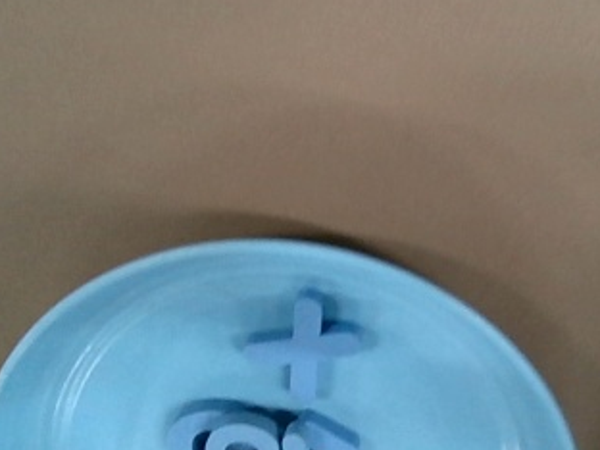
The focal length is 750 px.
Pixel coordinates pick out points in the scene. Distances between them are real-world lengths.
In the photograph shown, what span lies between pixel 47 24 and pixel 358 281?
0.12 metres

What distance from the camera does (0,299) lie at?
25.6cm

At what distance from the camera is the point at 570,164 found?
216mm

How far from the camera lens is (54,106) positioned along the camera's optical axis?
0.757ft

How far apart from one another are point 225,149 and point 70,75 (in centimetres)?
5.0

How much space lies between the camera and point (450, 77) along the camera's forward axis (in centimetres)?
21.2

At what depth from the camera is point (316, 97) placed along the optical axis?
0.22 meters

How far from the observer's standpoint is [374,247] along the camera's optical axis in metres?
0.23

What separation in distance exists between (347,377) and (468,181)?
76 millimetres

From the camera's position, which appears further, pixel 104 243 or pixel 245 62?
pixel 104 243

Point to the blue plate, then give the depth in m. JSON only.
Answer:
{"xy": [135, 397], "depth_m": 0.256}

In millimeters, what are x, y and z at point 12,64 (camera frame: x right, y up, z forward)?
(-84, 47, 228)

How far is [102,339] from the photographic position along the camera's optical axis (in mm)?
243

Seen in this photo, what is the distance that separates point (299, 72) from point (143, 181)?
0.196 feet

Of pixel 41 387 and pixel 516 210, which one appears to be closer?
pixel 516 210

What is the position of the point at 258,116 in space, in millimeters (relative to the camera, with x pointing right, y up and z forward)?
(-12, 32, 223)

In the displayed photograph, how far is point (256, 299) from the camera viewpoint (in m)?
0.24
